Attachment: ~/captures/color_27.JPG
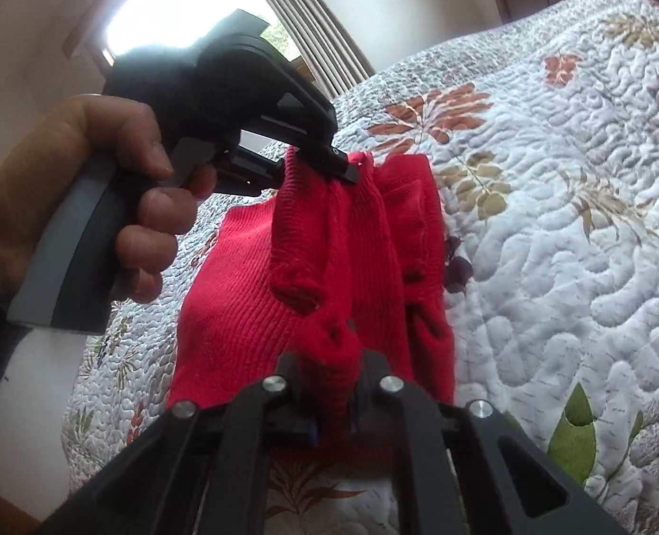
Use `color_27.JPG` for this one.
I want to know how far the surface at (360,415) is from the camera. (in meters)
0.075

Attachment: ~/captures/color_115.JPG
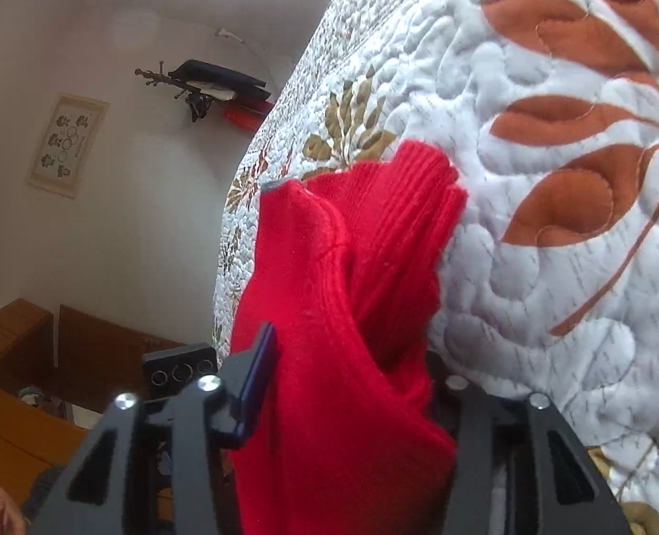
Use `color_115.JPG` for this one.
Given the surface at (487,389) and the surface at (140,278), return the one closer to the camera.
surface at (487,389)

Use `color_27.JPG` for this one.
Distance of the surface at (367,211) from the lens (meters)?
0.147

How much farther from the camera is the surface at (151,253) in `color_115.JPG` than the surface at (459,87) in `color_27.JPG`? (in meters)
1.939

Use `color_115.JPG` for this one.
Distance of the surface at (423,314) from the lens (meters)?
0.095

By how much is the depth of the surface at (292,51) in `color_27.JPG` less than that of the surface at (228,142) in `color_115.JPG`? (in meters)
0.828

